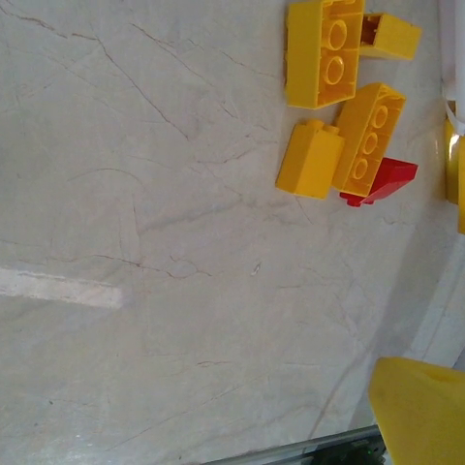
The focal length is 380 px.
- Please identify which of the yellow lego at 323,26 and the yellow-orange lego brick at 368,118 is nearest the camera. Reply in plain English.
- The yellow lego sits closer.
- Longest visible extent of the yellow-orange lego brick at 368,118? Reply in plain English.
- Estimated 6.3 cm.
